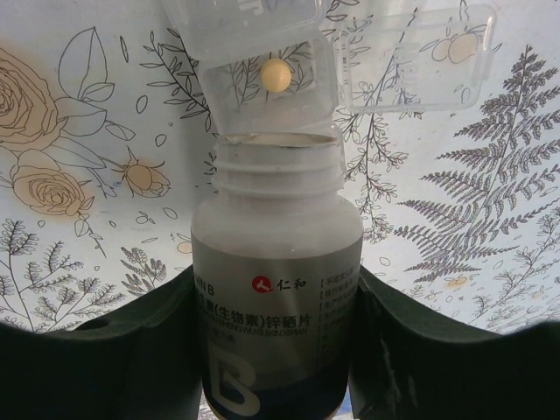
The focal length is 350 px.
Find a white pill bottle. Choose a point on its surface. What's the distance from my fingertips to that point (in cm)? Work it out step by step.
Where the fingertips would meet: at (277, 258), depth: about 14.9 cm
White pill bottle: at (276, 240), depth: about 8.4 cm
Ahead = object depth - fingertip depth = 8.4 - 14.9 = -6.5 cm
Right of the fingertips: about 0.1 cm
Down from the fingertips: about -1.3 cm
Distance = sqrt(ahead^2 + right^2 + down^2) = sqrt((-6.5)^2 + 0.1^2 + (-1.3)^2) = 6.6 cm
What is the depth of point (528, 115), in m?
0.151
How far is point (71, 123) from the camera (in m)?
0.123
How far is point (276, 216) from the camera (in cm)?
8.6
